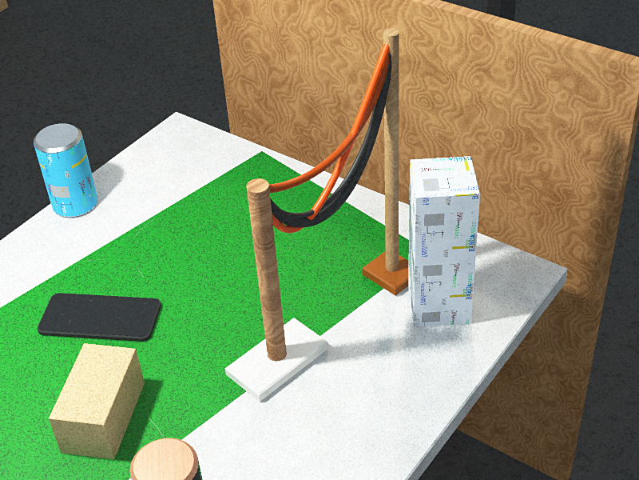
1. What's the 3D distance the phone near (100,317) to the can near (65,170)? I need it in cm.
23 cm.
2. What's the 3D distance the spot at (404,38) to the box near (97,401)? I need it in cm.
67 cm.
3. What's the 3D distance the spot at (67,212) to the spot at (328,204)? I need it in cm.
47 cm.
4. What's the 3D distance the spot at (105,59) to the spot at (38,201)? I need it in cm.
65 cm.
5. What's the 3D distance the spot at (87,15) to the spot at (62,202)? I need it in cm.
190 cm.
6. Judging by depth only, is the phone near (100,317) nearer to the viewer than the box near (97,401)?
No.
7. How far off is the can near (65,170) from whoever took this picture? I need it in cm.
139 cm.
